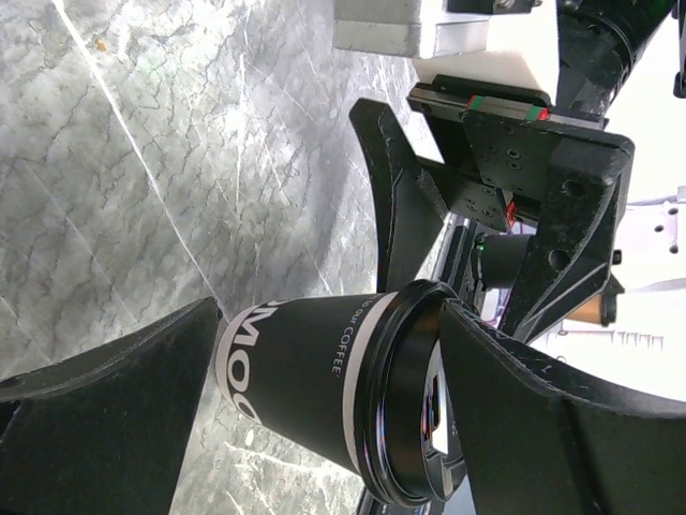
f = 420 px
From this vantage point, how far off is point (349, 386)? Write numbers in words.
Six inches.
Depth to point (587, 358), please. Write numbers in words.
Thirty-one inches.
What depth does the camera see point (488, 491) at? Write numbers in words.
Four inches.
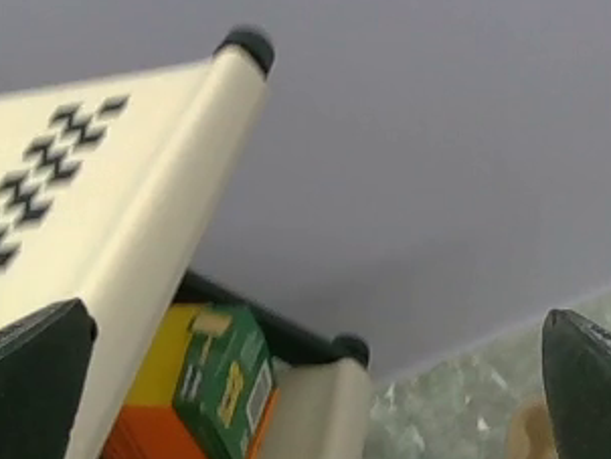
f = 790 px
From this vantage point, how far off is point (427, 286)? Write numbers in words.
Twenty-nine inches.
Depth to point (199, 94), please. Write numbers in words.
Thirteen inches.
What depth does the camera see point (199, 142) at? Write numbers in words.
Twelve inches.
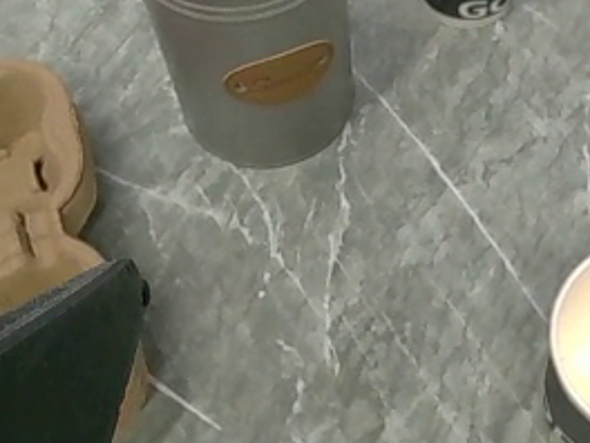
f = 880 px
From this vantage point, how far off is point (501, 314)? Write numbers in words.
Eighteen inches.
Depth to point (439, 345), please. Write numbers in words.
Eighteen inches.
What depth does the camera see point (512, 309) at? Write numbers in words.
Eighteen inches.
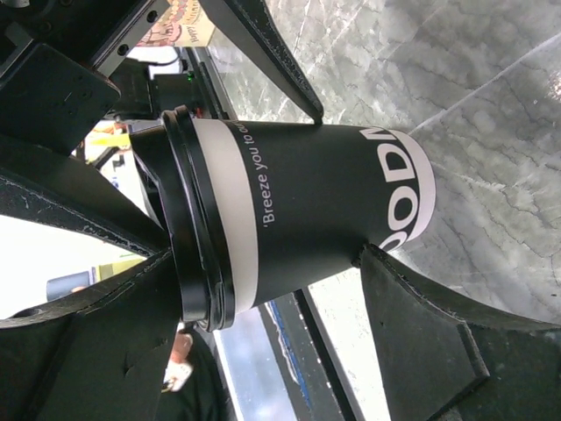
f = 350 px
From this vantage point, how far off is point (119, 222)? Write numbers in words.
Five inches.
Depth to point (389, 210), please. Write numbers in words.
Six inches.
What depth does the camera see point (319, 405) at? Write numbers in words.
Twelve inches.
